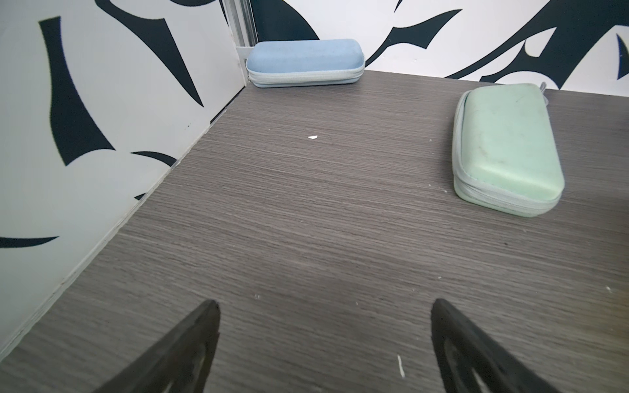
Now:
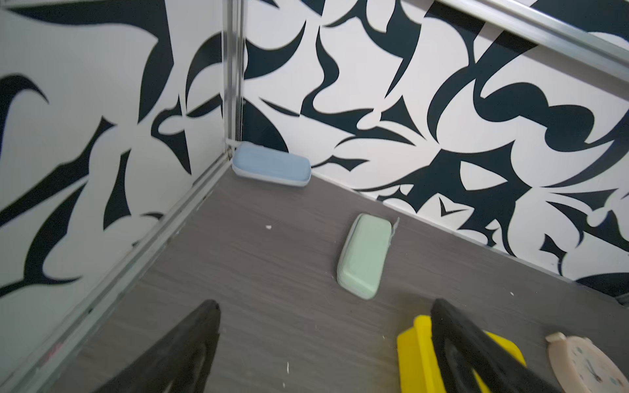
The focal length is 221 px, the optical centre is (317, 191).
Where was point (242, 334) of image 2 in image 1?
[293, 301]
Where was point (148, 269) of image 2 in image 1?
[137, 214]
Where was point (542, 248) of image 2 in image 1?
out of view
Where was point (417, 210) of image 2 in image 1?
[561, 83]
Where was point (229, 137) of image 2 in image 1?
[241, 44]
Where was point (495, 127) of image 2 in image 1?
out of view
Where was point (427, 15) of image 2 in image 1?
out of view
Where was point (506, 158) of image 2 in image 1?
out of view
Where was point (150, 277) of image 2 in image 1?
[139, 224]
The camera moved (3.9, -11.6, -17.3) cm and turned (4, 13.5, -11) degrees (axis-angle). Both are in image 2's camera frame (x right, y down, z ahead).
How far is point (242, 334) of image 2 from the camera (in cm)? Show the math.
In image 1: (293, 301)
Lens distortion: small, but non-square pixels can throw off triangulation
Depth ≈ 31.5 cm
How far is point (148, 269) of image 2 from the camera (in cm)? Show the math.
In image 1: (137, 214)
Lens distortion: small
Corrected for the turn = (137, 214) rotated by (-4, -13.5, 11) degrees = (23, 187)
Disparity in x = 23 - 148 = -125 px
Pixels from centre = 23 - 317 = -294 px
Depth = (focal length · move right - pixels from centre · move ahead) / disparity = (221 · 3.9 - (-294) · (-17.3)) / (-125) = (861.9 - 5086.2) / (-125) = -4224.3 / (-125) = 33.8 cm
